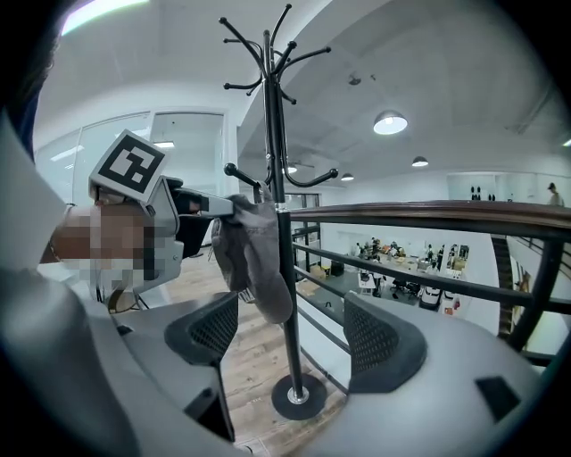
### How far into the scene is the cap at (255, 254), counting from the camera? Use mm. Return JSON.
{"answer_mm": 209}

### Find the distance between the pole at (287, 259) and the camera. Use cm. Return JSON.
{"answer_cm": 31.6}

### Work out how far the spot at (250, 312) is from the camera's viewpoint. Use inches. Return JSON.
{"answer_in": 47.0}

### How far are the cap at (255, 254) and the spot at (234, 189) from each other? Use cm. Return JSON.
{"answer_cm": 146.6}

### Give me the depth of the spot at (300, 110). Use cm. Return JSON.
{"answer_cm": 245.9}

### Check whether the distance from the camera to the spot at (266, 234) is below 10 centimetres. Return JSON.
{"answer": false}

